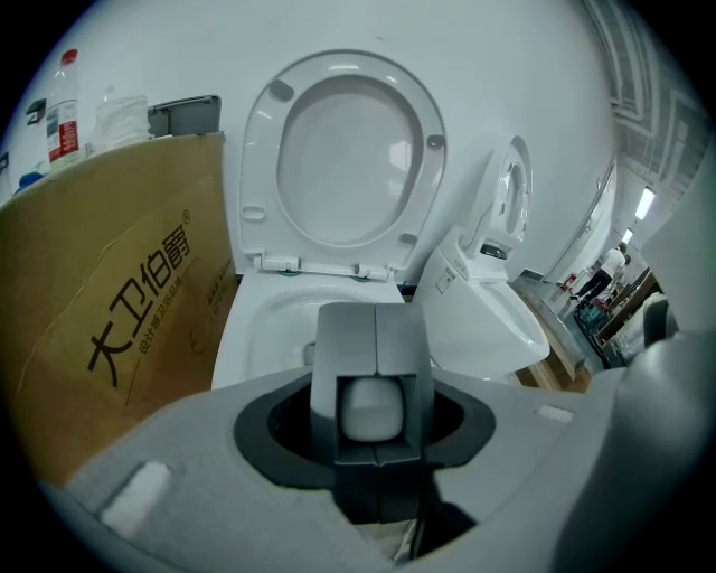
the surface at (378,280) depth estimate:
0.403 meters.
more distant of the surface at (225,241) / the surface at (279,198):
The surface at (225,241).
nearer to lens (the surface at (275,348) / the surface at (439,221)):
The surface at (275,348).
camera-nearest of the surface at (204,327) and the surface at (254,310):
The surface at (254,310).
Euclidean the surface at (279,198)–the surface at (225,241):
0.452 meters.
